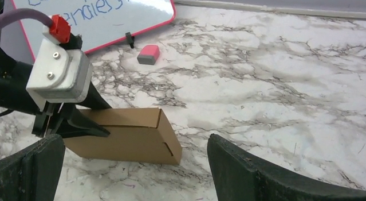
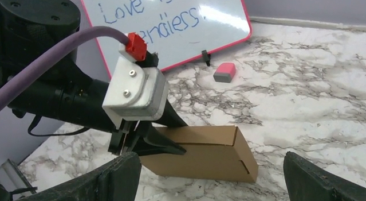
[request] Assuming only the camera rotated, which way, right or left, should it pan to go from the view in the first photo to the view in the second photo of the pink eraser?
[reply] Left
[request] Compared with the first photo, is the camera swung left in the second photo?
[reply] Yes
